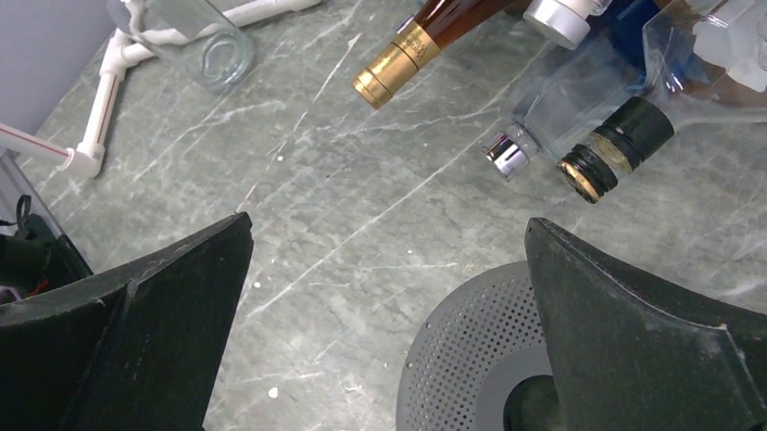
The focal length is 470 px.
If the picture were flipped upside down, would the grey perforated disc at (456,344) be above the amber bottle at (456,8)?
yes
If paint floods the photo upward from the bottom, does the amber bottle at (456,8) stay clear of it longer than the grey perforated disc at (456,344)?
yes
